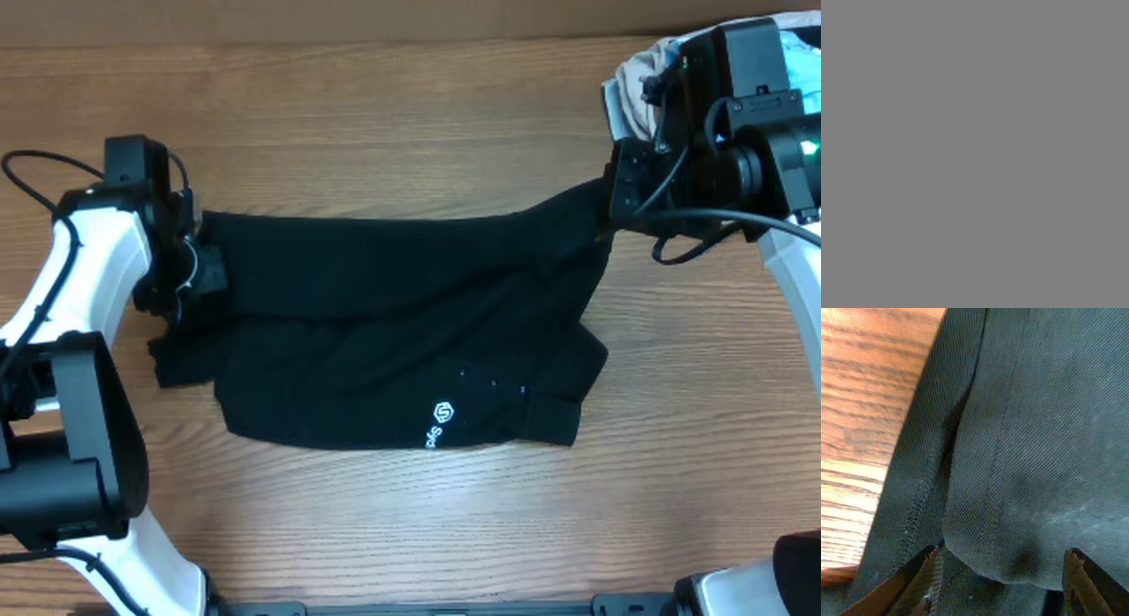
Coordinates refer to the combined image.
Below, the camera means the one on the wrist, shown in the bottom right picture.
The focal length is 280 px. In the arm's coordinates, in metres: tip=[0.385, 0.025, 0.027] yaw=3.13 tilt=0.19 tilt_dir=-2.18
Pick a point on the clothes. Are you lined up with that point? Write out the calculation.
Clothes: pixel (1115, 436)
Going straight down, the gripper lands at: (995, 525)
Gap right in the image ≈ 0.053 m
Gap up in the image ≈ 0.036 m
Image right, in the arm's axes = (cos(yaw), sin(yaw)) = (cos(3.13), sin(3.13)) = (-1.000, 0.012)
Image up, in the arm's axes = (-sin(yaw), cos(yaw)) = (-0.012, -1.000)
Move = gap right × image right + gap up × image up = 0.053 × (-1.000, 0.012) + 0.036 × (-0.012, -1.000) = (-0.053, -0.035) m
New position = tip + move = (0.385, 0.025) + (-0.053, -0.035) = (0.332, -0.010) m
Distance to move = √((-0.053)² + (-0.035)²) = 0.064 m
Lined up (within 0.02 m)? 0.064 ≥ 0.02, so no
